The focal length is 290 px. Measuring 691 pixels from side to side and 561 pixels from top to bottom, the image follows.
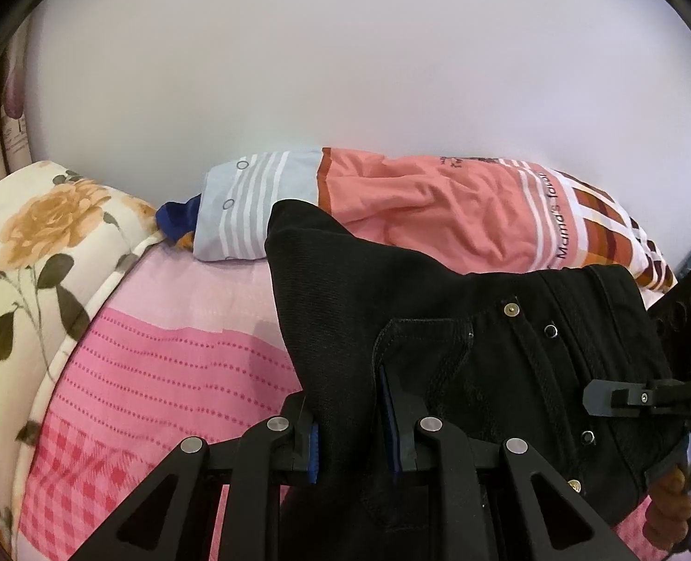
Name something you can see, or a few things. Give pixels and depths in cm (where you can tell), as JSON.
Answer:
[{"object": "pink sheet", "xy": [175, 352], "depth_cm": 22.0}, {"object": "striped pillow", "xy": [444, 212], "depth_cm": 31.2}, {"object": "black pants", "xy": [468, 352], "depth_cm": 13.8}, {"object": "flowery cushion", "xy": [41, 240]}]

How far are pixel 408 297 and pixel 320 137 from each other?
1.143 feet

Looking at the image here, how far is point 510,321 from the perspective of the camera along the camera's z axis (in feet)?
0.487

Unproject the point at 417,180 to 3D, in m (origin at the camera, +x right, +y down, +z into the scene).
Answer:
(0.083, -0.117, 0.312)

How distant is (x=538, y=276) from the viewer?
16.8 cm

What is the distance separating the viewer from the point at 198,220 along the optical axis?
31.0cm

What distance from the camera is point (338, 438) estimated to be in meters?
0.088

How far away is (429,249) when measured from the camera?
335mm

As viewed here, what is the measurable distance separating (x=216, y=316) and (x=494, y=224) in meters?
0.335

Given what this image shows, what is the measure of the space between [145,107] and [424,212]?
1.628ft

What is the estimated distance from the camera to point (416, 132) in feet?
1.260

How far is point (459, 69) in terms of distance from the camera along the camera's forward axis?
12.33 inches

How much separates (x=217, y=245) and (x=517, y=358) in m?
0.307

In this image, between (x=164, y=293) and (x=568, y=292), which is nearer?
(x=568, y=292)

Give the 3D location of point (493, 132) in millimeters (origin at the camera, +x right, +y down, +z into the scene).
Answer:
(233, -240, 369)

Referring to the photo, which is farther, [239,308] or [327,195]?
[327,195]

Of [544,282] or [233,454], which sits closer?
[233,454]

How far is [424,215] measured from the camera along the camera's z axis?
319 mm
